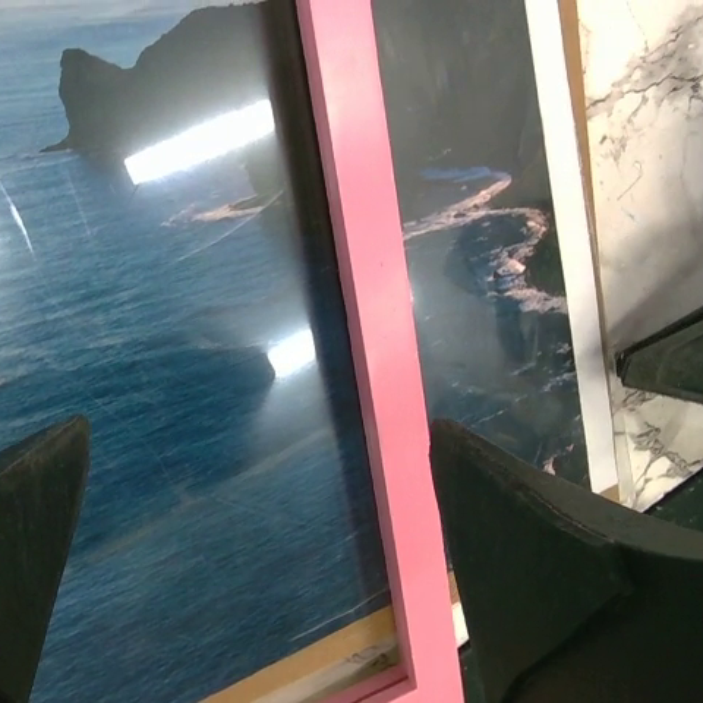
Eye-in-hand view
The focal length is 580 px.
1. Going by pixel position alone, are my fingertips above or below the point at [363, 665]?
above
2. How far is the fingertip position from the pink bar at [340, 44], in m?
0.121
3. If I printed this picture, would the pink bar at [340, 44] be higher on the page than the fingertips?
yes
